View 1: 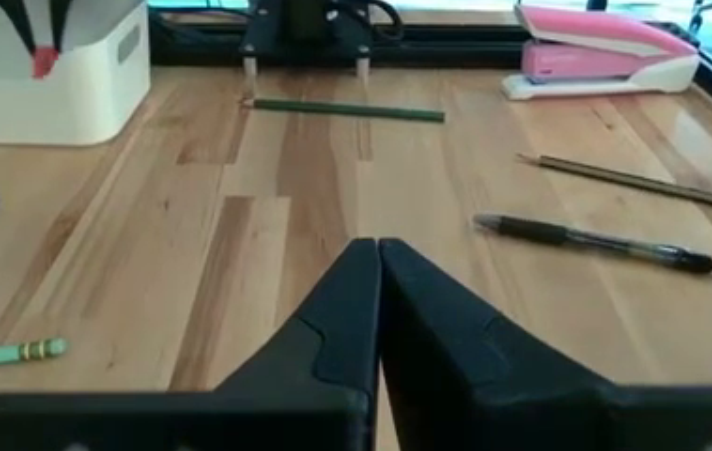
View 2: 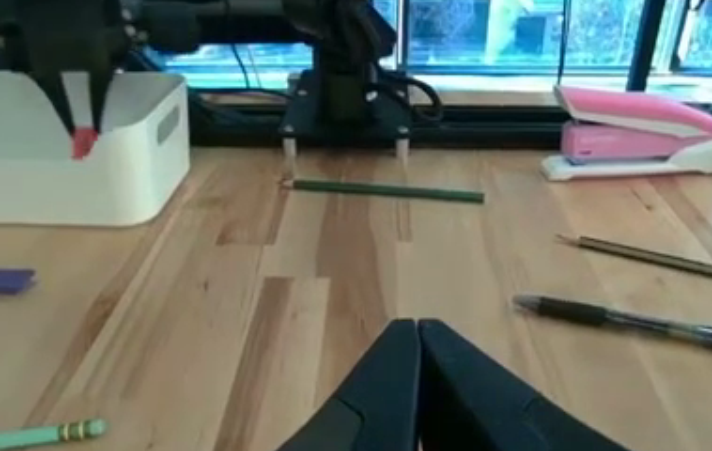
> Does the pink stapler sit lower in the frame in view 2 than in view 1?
yes
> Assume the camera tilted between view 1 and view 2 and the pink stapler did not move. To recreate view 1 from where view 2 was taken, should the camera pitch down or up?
down
